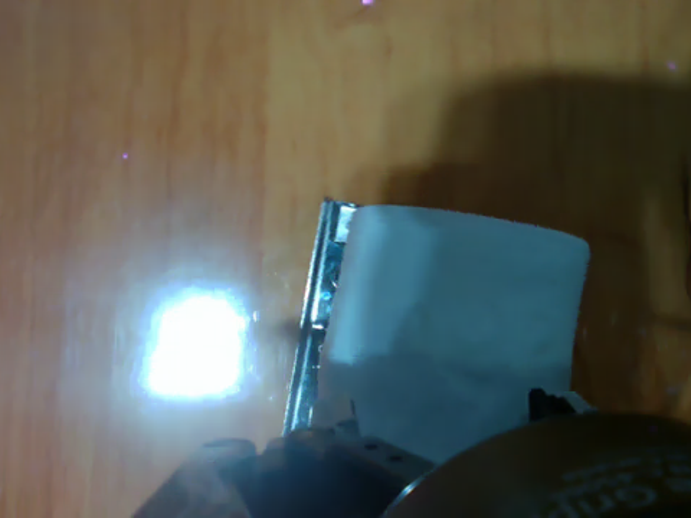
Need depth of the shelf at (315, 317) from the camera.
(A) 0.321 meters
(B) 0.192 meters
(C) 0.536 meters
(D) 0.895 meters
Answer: (A) 0.321 meters
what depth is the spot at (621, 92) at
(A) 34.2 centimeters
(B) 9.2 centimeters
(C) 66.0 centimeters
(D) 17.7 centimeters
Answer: (A) 34.2 centimeters
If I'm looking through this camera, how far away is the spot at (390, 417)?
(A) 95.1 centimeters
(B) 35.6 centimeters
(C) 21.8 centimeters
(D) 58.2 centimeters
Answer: (C) 21.8 centimeters
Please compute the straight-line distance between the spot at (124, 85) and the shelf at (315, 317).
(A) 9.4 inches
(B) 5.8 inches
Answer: (B) 5.8 inches
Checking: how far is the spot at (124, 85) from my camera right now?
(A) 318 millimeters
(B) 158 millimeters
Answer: (A) 318 millimeters
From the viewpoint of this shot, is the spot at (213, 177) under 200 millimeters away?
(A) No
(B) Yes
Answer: (A) No
